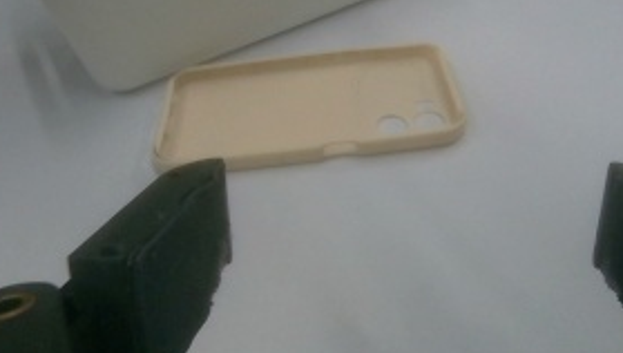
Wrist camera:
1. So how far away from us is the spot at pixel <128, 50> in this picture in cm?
28.9
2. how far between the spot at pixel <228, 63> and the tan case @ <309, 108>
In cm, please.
6.5
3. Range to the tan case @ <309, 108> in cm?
28.3
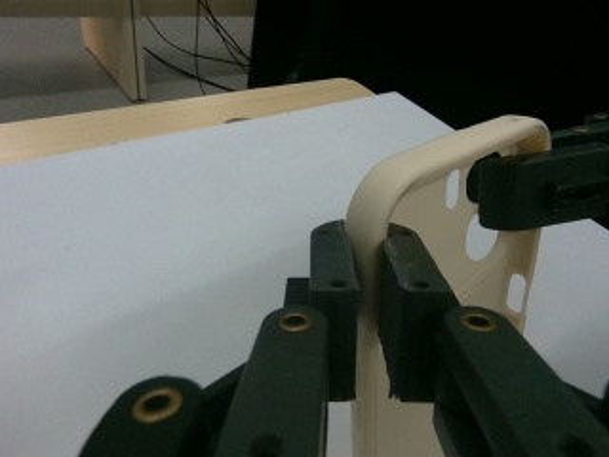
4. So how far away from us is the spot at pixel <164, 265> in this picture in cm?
29.8
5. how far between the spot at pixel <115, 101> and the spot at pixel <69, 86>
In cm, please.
19.6
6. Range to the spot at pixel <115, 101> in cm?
167.0
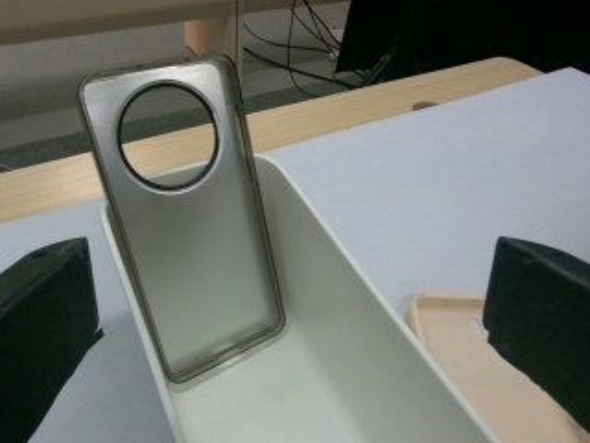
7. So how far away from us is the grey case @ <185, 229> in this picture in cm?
20.8
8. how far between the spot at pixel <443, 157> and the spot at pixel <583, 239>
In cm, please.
13.5
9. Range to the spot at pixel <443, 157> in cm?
41.5
